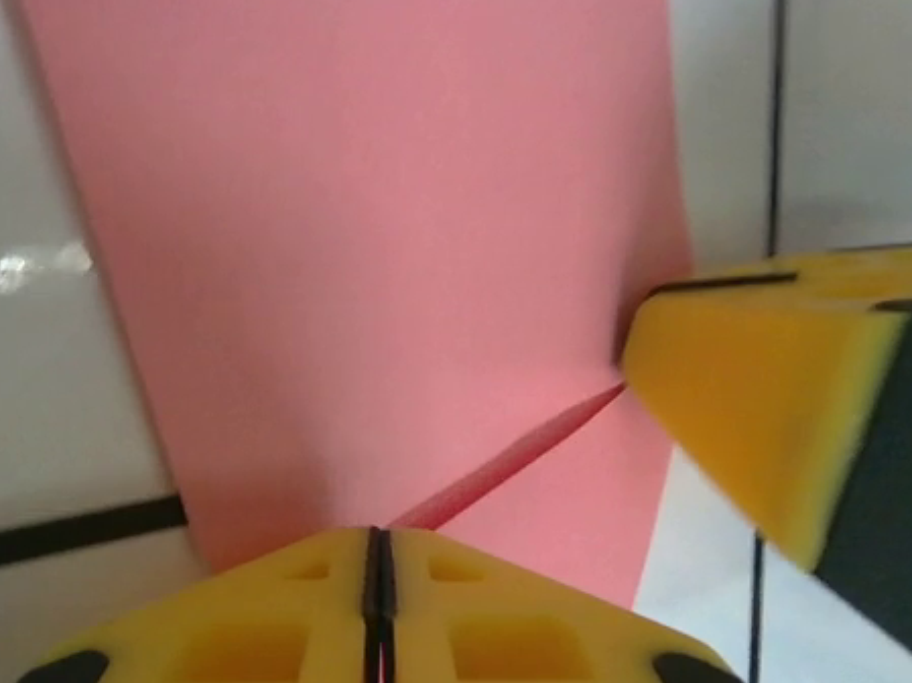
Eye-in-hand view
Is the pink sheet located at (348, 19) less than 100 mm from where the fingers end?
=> yes
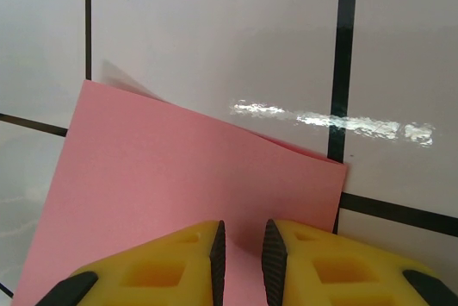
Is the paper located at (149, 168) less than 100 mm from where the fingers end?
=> yes
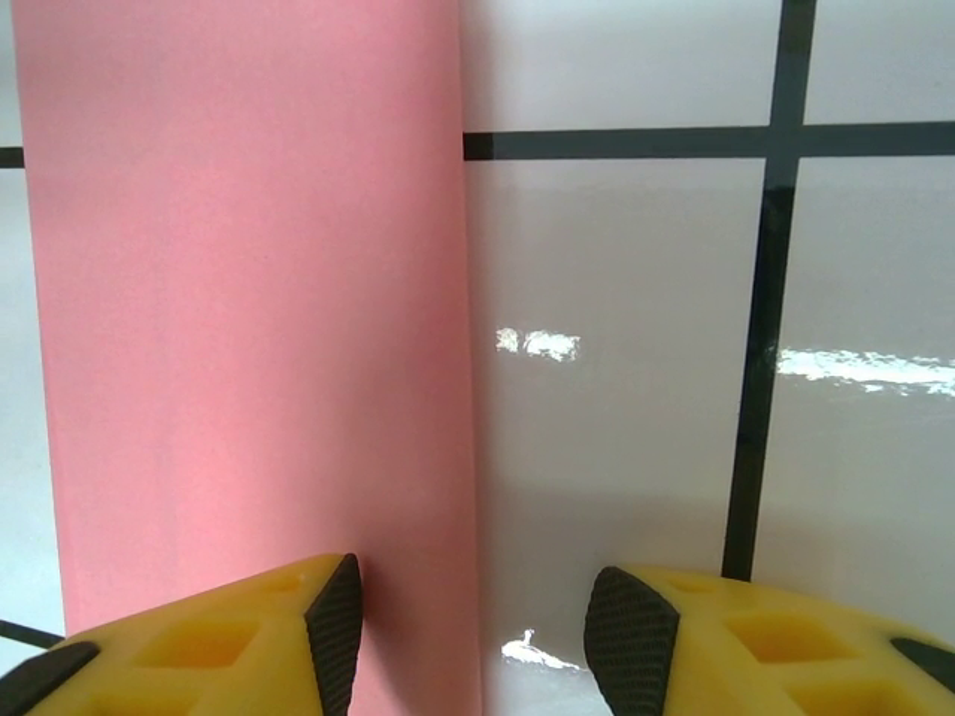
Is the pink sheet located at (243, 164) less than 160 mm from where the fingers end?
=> yes
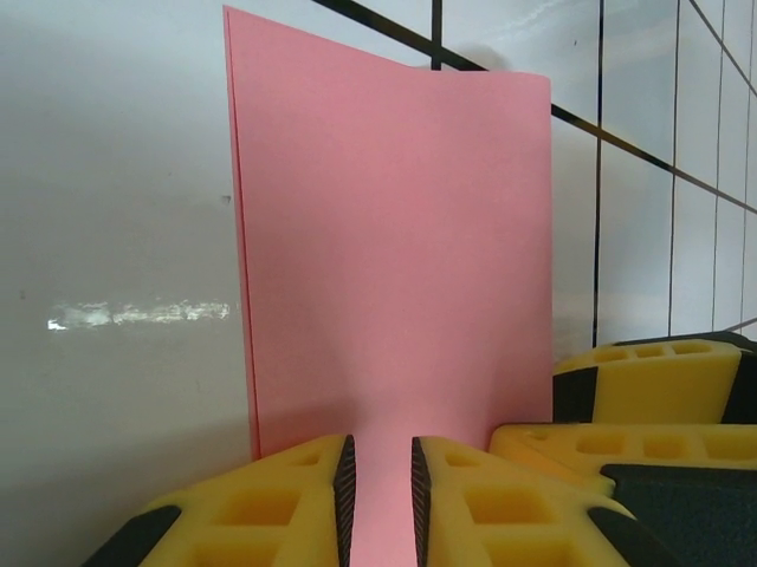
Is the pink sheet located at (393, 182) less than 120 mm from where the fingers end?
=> yes
